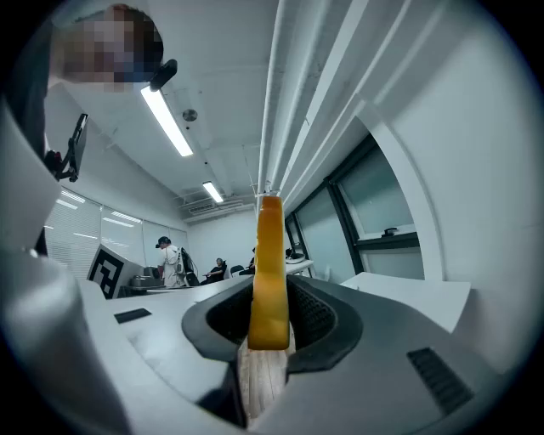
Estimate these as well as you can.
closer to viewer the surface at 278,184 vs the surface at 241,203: surface at 278,184
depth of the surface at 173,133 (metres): 1.23
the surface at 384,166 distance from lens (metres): 0.79
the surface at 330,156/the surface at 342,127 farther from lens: surface at 330,156
